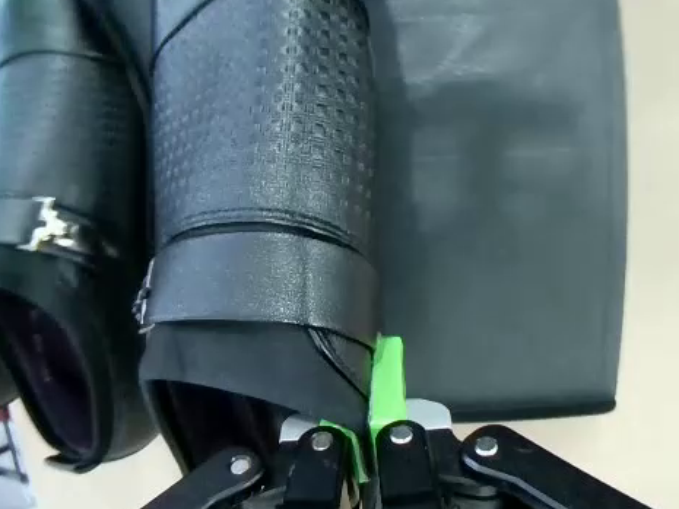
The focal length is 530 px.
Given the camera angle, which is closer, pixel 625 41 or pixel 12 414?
pixel 625 41

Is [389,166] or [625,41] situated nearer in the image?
[389,166]

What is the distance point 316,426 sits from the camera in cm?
11.3

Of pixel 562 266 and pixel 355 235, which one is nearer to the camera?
pixel 355 235

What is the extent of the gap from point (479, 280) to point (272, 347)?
6.24 inches

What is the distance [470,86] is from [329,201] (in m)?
0.128

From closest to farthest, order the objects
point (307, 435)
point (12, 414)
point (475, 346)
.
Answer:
point (307, 435) < point (475, 346) < point (12, 414)

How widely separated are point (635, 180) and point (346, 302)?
0.855 feet

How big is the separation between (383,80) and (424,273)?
94 mm

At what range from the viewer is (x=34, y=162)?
0.209m

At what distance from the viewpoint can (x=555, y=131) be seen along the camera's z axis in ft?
0.726

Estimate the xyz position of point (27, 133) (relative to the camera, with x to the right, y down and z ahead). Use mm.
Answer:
(-145, -54, 212)

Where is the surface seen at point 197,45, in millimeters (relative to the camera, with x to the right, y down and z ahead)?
(-42, -61, 144)

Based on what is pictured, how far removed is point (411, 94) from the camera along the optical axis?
0.231 metres

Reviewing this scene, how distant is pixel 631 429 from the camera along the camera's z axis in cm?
30.8

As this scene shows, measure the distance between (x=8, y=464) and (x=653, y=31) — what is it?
2006 mm

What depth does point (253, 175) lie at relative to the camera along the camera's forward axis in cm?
12.8

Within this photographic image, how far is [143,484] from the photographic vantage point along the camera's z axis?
40.1cm

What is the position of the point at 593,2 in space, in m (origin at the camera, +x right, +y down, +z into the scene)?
(0.112, -0.111, 0.198)

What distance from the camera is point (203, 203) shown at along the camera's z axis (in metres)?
0.128

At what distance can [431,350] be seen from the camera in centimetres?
26.8

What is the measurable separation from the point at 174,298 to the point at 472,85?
0.166 meters

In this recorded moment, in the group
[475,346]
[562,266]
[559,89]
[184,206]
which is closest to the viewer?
[184,206]
